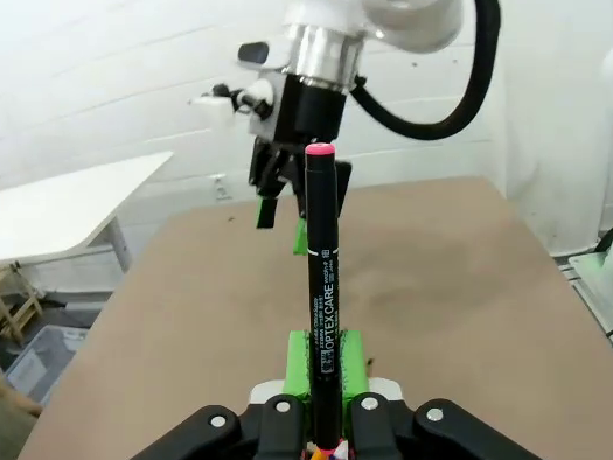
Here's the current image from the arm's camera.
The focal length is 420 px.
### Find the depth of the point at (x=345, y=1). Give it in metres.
About 0.325 metres.

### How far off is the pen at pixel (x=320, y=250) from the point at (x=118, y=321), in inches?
About 16.5 inches.

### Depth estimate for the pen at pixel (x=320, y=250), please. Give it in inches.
About 4.7 inches.

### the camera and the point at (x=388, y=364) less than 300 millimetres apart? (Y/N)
N.

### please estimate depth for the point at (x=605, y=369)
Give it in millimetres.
About 295 millimetres.

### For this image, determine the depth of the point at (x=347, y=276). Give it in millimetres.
About 476 millimetres.

